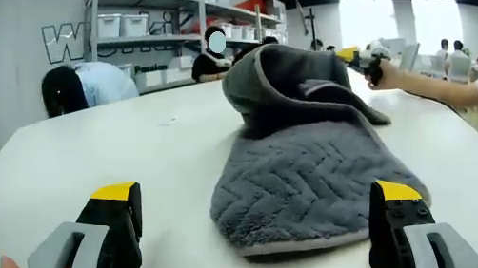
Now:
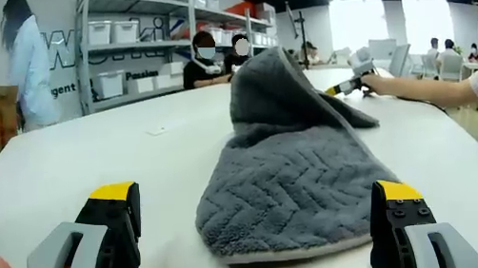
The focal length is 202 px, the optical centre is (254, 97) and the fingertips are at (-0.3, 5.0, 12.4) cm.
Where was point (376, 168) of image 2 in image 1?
[388, 160]
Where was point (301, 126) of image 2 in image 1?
[314, 119]
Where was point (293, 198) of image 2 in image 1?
[312, 187]
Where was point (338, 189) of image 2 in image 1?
[354, 179]
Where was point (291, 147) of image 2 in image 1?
[307, 138]
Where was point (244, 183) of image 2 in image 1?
[262, 172]
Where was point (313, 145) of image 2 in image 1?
[328, 136]
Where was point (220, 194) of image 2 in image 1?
[237, 182]
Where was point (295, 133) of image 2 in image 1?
[309, 125]
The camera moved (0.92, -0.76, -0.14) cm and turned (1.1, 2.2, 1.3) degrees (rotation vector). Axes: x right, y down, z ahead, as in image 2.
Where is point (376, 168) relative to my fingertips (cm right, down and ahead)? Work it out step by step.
In image 1: (388, 160)
Lens distortion: too large to triangulate
Depth by eye ≈ 16.6 cm
Right of the camera ≈ 12.2 cm
Down from the camera ≈ 7.2 cm
From the fingertips = (right, down, depth) − fingertips = (12.2, 7.2, 16.6) − (-0.3, 5.0, 12.4) = (12.5, 2.2, 4.2) cm
Would closing now pinch that exact spot? no
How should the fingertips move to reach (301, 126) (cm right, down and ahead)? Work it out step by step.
In image 1: (314, 119)
Lens distortion: small
With the camera's turn undone = (314, 119) rotated by (-1.1, -2.2, -1.3) degrees = (306, 121)
Parallax in x = 306 − 301 = 5 px, too small to triangulate
Depth by eye ≈ 26.2 cm
Right of the camera ≈ 6.3 cm
Down from the camera ≈ 4.0 cm
From the fingertips = (right, down, depth) − fingertips = (6.3, 4.0, 26.2) − (-0.3, 5.0, 12.4) = (6.6, -1.0, 13.8) cm
Would closing now pinch that exact spot? no
